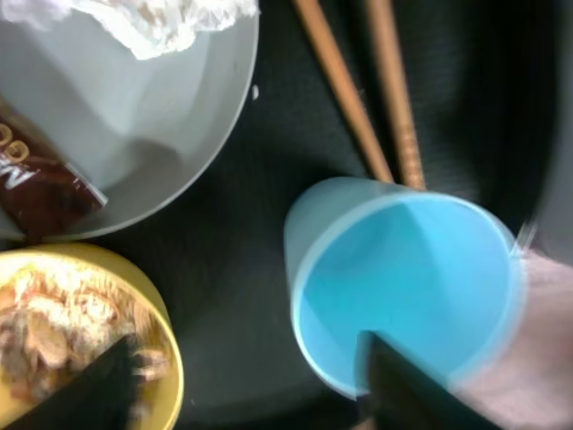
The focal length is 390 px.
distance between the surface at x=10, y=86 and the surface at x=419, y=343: 21.1 cm
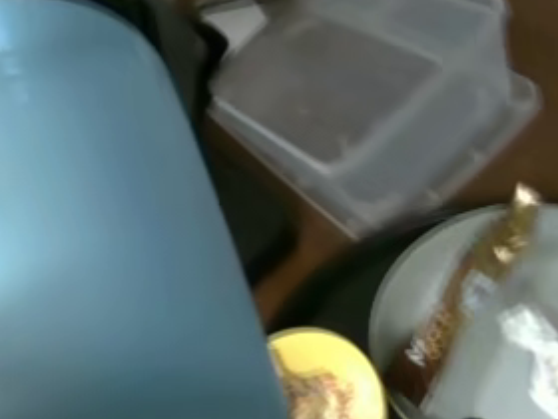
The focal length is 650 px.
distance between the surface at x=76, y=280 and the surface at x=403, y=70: 59.6 cm
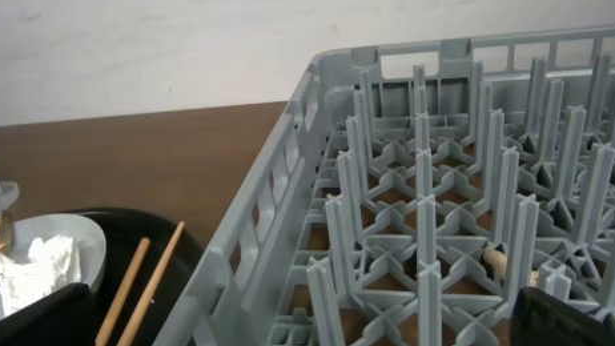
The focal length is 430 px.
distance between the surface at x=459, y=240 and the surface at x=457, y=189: 7.5 cm
